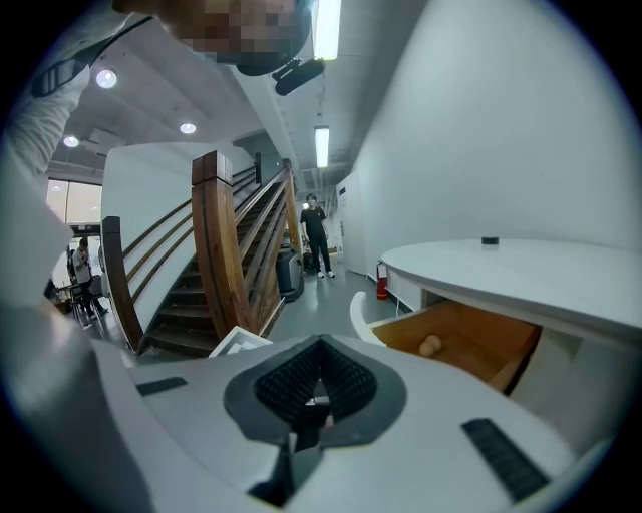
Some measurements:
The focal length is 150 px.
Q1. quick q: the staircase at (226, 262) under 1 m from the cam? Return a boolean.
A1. True

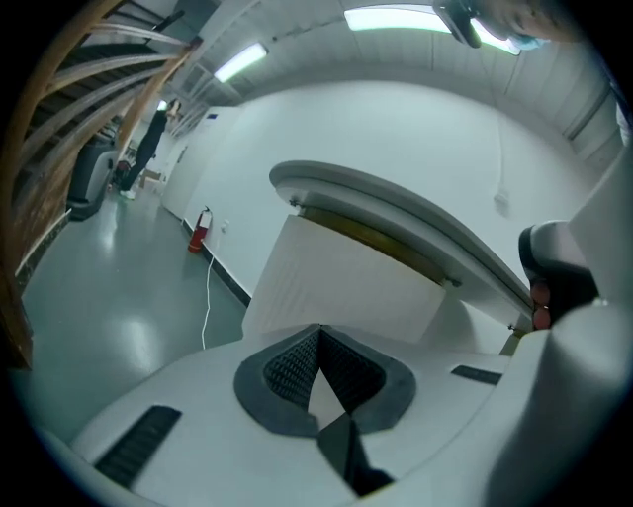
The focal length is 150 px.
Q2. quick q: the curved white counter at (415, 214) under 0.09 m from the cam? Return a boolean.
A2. False

